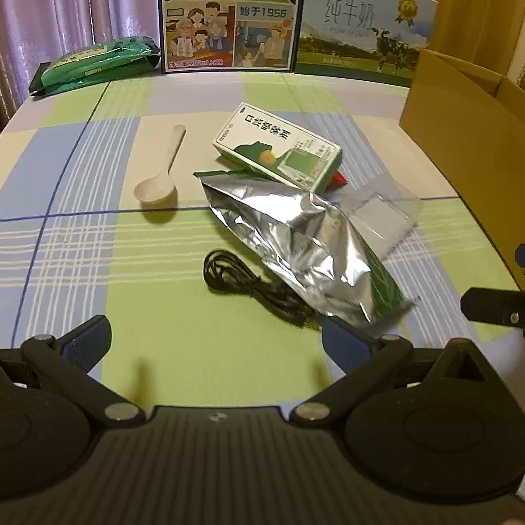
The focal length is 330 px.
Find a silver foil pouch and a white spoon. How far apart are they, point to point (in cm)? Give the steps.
Silver foil pouch: at (301, 236), depth: about 22.8 cm
White spoon: at (158, 187), depth: about 28.7 cm
Offset across the image: about 12.2 cm
Depth offset = 28.7 - 22.8 = 5.9 cm
Straight-line distance = sqrt(offset across the image^2 + depth offset^2) = sqrt(12.2^2 + 5.9^2) = 13.6 cm
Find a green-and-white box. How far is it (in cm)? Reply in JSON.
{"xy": [264, 144], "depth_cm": 29.1}
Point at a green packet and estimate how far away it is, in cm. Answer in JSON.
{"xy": [126, 57], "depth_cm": 44.3}
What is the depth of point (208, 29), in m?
0.436
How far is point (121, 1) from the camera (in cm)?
105.2
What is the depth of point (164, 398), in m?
0.182
